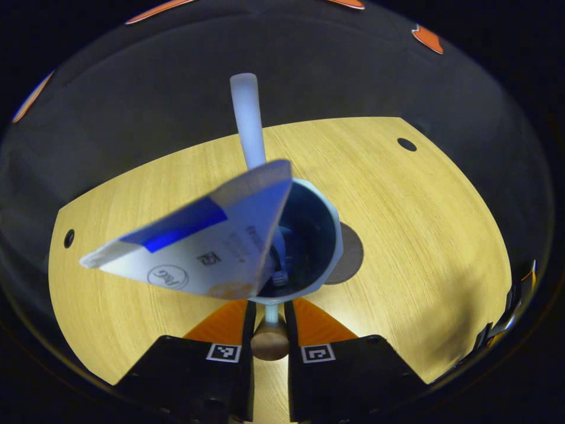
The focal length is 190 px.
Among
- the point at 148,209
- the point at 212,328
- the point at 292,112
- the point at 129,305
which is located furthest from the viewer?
the point at 292,112

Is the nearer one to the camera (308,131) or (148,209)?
(148,209)

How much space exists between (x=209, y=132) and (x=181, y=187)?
14.7 centimetres

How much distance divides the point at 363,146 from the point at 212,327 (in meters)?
0.405

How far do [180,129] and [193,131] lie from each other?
1.14 inches

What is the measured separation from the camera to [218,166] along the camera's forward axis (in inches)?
12.33

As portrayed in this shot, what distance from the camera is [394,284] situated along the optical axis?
0.207 m

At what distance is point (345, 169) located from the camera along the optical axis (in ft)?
1.016

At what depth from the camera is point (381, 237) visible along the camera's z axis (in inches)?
9.61

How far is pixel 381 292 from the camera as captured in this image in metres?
0.203

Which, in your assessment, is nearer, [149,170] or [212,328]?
[212,328]

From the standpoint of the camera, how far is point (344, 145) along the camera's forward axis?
0.347m

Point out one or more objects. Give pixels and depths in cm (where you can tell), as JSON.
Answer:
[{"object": "wooden table", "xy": [419, 236]}, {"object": "white toothbrush", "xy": [248, 118]}, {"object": "brown knob", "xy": [270, 346], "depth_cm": 6.7}, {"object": "white-and-blue toothpaste tube", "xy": [200, 247]}, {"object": "dark round coaster", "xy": [353, 262]}, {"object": "pale cup", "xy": [324, 221]}]

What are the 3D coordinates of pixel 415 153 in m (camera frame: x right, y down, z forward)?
(0.315, -0.157, 0.342)

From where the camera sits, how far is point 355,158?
12.85 inches

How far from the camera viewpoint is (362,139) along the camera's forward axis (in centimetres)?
36.1

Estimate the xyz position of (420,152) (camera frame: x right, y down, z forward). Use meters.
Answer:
(0.340, -0.166, 0.346)

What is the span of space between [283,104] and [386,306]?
0.430m
